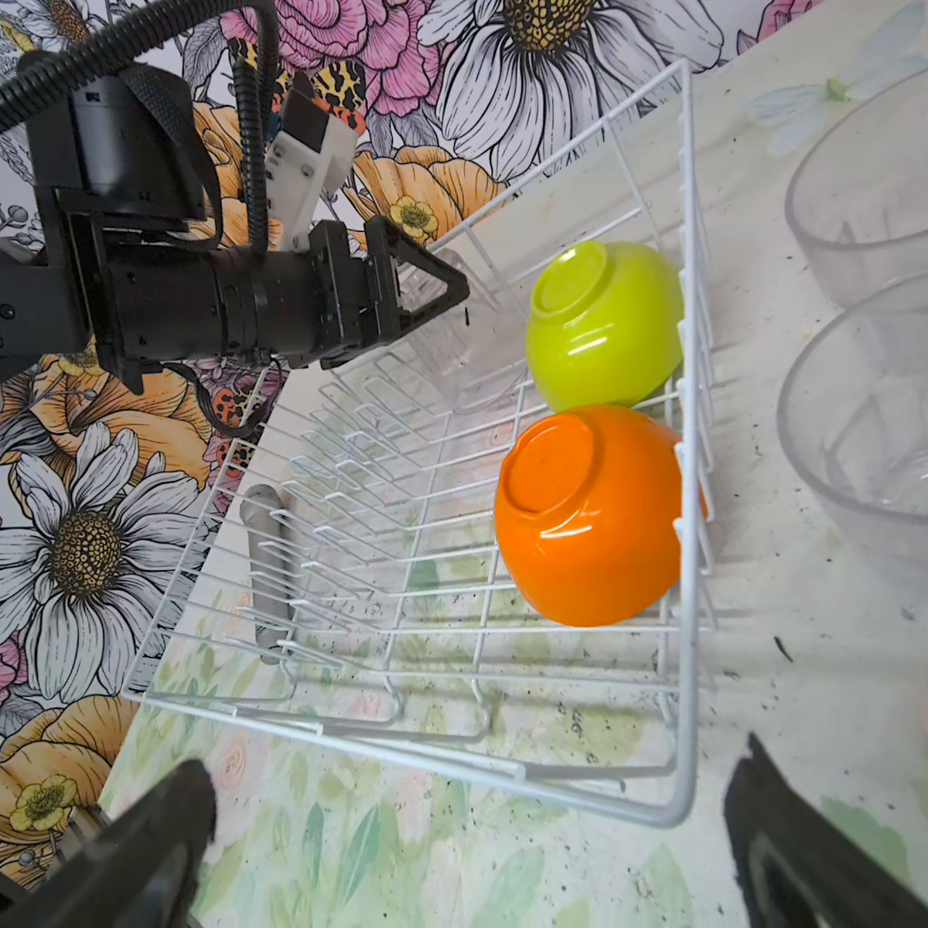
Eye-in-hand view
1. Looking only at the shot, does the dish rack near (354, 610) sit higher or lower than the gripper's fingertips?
higher
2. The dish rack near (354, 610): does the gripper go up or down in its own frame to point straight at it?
down
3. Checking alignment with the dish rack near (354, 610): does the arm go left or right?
left
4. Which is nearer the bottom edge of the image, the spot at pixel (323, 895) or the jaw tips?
the spot at pixel (323, 895)
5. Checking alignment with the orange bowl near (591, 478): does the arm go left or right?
right
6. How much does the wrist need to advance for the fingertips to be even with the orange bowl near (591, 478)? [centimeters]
15.1
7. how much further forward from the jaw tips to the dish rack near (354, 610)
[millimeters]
298
